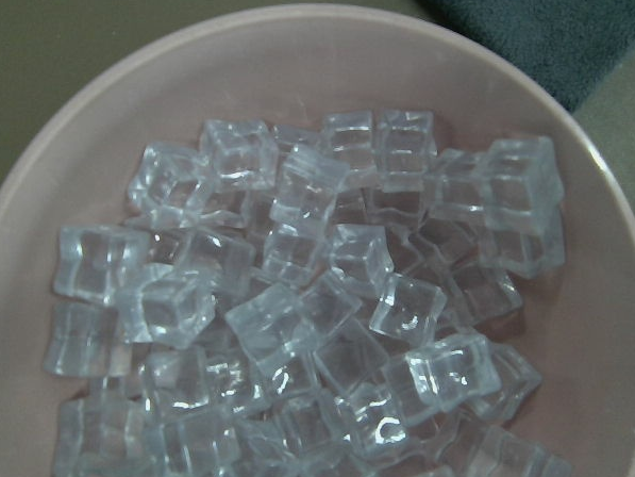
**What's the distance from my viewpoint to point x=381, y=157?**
19.2 cm

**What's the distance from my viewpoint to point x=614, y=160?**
25.0 cm

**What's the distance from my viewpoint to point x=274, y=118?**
19.0 cm

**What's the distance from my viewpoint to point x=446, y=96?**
17.3 cm

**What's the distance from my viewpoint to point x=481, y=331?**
20.1 cm

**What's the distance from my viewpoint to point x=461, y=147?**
19.0 cm

